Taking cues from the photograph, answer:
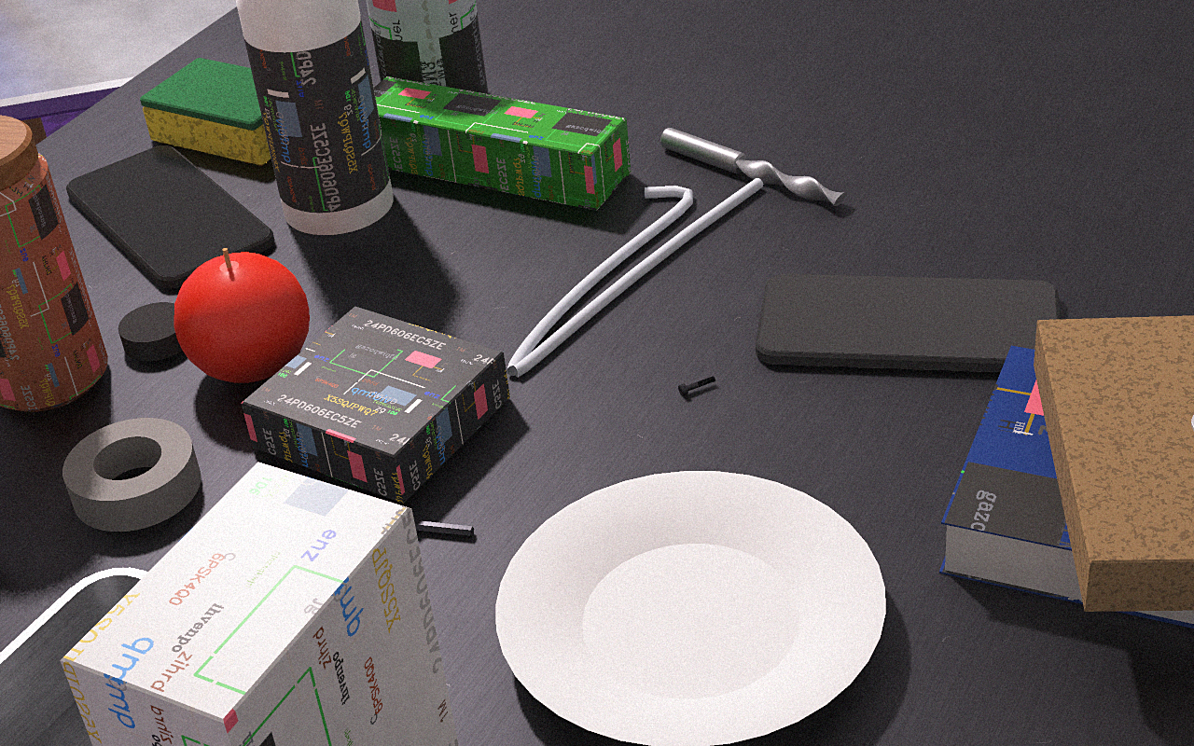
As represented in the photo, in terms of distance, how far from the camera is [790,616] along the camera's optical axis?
0.73 meters

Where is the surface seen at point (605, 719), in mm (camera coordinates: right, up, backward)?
(3, -134, -683)

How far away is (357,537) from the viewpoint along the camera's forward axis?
0.54m

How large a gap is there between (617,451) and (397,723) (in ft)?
0.92

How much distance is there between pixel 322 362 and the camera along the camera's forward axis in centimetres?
86.2

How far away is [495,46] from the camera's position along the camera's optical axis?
1.18m

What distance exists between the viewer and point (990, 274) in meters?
0.92

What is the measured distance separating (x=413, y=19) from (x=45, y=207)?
29.2cm

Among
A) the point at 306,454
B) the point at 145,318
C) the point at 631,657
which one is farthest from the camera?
the point at 145,318

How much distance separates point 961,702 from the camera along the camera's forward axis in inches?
27.28

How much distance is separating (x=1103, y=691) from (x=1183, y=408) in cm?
12.7

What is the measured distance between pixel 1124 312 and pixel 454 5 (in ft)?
1.42

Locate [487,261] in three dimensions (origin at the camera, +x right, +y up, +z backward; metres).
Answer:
(-0.060, 0.061, -0.974)

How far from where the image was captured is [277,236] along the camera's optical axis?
3.328ft

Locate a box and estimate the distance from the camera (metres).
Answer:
[377, 402], 0.832 metres

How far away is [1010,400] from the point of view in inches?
31.22

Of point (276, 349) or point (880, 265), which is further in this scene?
point (880, 265)

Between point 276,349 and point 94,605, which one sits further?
point 276,349
